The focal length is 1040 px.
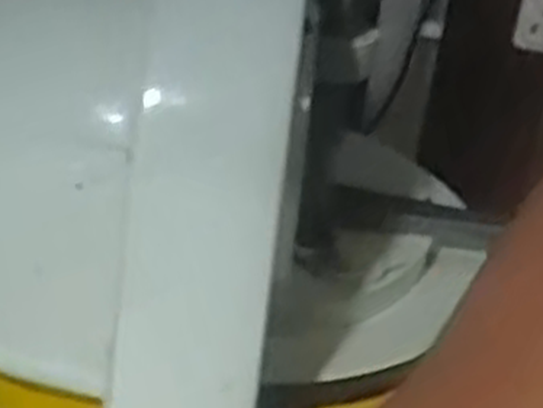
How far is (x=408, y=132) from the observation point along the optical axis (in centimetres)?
101.1

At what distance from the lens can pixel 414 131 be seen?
1.012 meters

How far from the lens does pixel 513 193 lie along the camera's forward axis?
0.952 meters

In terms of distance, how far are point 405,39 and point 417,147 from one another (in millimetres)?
109

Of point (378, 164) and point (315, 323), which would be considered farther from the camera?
point (378, 164)

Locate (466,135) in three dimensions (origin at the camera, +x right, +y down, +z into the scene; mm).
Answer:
(180, -63, 978)

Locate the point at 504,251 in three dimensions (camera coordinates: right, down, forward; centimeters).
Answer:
(7.7, 1.6, 35.4)

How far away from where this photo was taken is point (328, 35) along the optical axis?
601 millimetres

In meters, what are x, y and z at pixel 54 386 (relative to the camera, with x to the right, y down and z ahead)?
(-0.119, 0.100, 0.568)

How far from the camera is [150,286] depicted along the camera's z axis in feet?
1.727

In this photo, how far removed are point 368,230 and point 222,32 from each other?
7.36 inches

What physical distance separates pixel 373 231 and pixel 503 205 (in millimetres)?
290

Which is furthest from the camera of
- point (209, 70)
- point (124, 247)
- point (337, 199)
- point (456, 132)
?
point (456, 132)

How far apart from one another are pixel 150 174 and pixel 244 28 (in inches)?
4.98

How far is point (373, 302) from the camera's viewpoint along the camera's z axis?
2.170 ft

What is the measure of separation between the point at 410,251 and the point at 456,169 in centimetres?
30.8

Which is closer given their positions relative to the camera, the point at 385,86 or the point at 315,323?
the point at 315,323

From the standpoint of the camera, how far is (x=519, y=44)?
3.005 feet

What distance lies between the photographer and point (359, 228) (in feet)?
2.294

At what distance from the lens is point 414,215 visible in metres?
0.718

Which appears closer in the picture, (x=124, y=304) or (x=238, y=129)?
(x=124, y=304)

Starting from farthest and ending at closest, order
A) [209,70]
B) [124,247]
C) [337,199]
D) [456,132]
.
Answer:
[456,132]
[337,199]
[209,70]
[124,247]

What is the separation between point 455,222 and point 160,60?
0.241m
